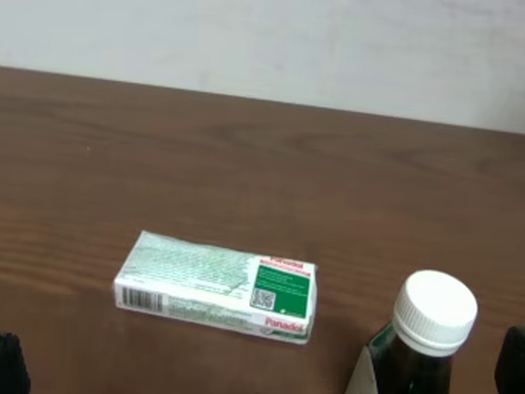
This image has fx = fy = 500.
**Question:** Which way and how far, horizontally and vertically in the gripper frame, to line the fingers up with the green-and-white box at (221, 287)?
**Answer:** left: 18 mm, down: 121 mm

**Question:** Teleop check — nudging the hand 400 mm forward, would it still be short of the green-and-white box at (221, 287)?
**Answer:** no

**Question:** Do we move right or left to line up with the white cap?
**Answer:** right

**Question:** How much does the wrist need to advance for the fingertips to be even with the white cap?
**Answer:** 80 mm

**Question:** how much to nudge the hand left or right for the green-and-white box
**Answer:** left: 18 mm

